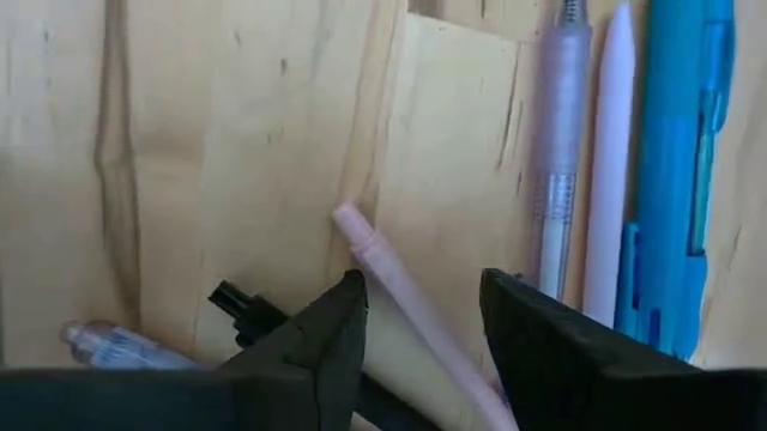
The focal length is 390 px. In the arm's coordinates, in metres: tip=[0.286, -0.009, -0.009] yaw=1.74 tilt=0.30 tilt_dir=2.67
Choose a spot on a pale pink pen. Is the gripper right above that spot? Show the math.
Pale pink pen: at (414, 314)
Going straight down, the gripper lands at: (421, 281)
Gap right in the picture ≈ -0.003 m
Gap up in the picture ≈ -0.009 m
Picture right, in the arm's axes = (cos(yaw), sin(yaw)) = (cos(1.74), sin(1.74)) = (-0.168, 0.986)
Picture up, in the arm's axes = (-sin(yaw), cos(yaw)) = (-0.986, -0.168)
Move = gap right × picture right + gap up × picture up = -0.003 × (-0.168, 0.986) + (-0.009) × (-0.986, -0.168) = (0.009, -0.001) m
Target = tip + move = (0.286, -0.009) + (0.009, -0.001) = (0.295, -0.010) m
Length of the move = √(0.009² + (-0.001)²) = 0.009 m
Lined up (within 0.02 m)? 0.009 < 0.02, so yes
